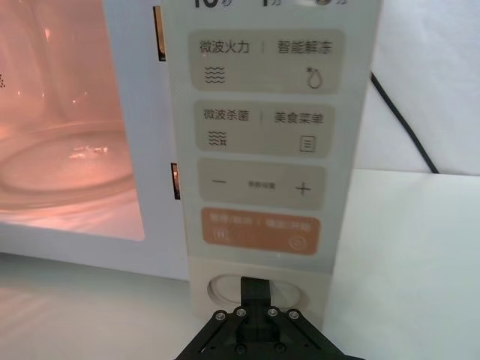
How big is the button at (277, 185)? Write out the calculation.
Physical span ~ 5.9 cm
Edge pixels: (199, 179), (324, 189)
Span in the image = sqrt((324 - 199)**2 + (189 - 179)**2) = 125 px
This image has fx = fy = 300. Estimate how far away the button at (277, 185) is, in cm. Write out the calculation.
Distance = focal length * physical span / span in the image = 300 * 5.9 / 125 = 14.2 cm
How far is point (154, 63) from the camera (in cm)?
12.3
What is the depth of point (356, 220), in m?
0.31
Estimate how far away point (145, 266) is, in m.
0.20
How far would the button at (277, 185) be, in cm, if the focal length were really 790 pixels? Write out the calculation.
Distance = focal length * physical span / span in the image = 790 * 5.9 / 125 = 37.3 cm
